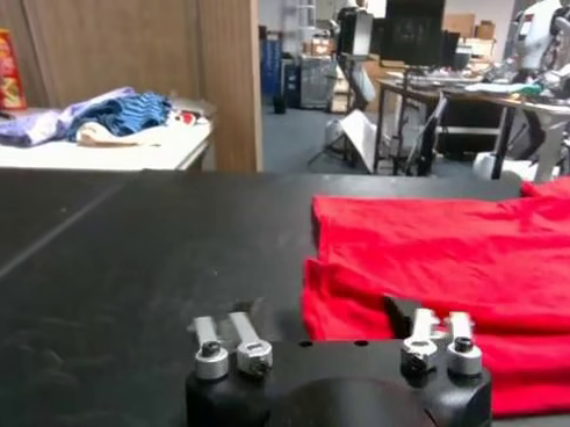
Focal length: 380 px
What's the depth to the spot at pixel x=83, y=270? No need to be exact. 14 in
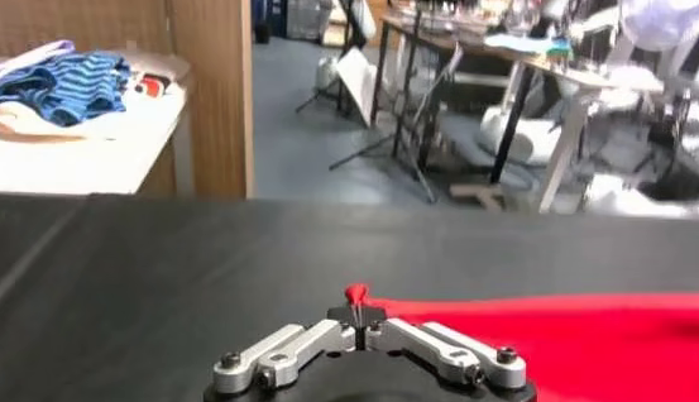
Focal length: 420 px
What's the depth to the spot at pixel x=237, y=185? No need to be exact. 38 in
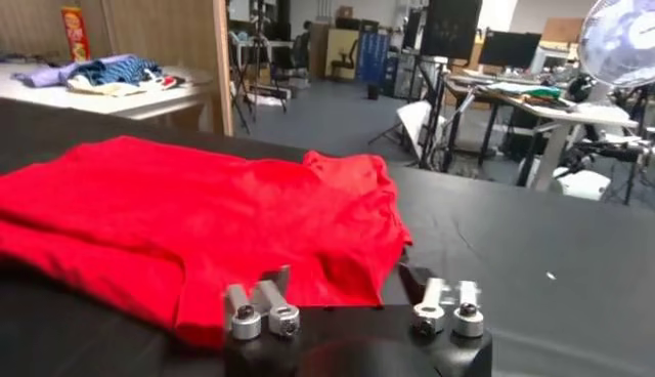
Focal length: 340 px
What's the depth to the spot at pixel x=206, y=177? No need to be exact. 18 in
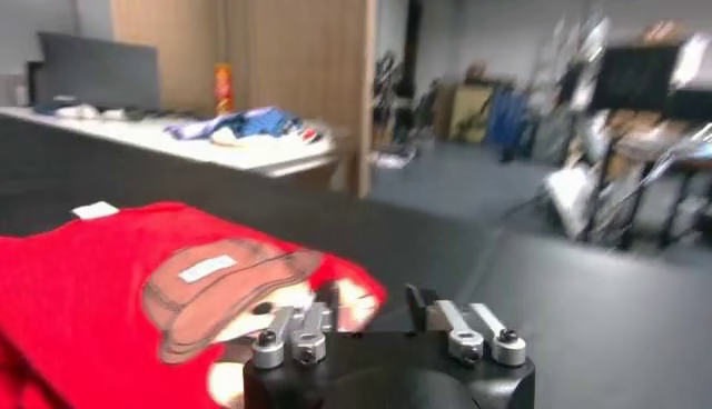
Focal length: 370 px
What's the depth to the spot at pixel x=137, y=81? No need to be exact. 53 in
